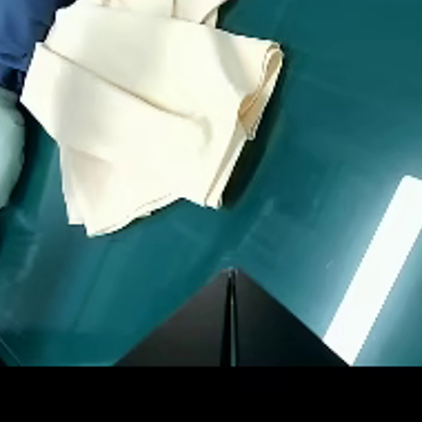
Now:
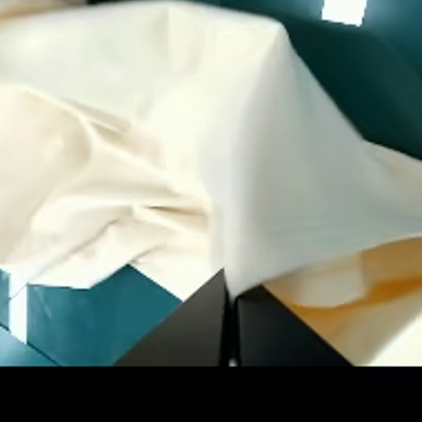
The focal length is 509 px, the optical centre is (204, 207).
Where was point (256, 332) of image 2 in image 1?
on the gripper
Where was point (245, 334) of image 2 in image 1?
on the gripper
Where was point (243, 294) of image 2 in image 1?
on the gripper
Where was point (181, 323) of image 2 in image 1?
on the gripper
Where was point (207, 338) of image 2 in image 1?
on the gripper
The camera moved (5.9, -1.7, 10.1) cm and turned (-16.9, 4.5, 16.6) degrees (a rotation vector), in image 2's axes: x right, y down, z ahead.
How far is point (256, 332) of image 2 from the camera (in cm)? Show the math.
In image 1: it moves with the camera, so can't triangulate
Depth by eye ≈ 11.9 cm
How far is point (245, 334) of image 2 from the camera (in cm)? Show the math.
In image 1: it moves with the camera, so can't triangulate
Depth by eye ≈ 12.0 cm
